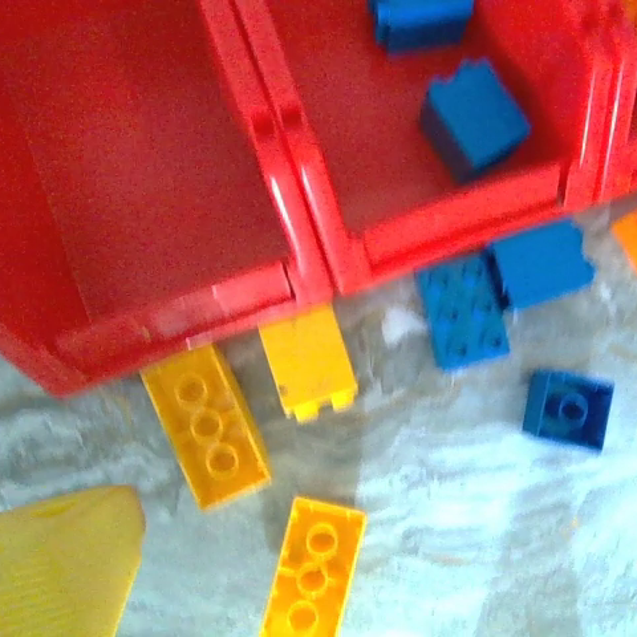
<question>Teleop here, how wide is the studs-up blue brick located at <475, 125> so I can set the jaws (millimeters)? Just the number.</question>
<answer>40</answer>
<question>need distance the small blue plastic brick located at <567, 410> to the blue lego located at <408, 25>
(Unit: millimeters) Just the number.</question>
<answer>191</answer>
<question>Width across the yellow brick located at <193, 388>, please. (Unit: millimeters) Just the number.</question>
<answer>34</answer>
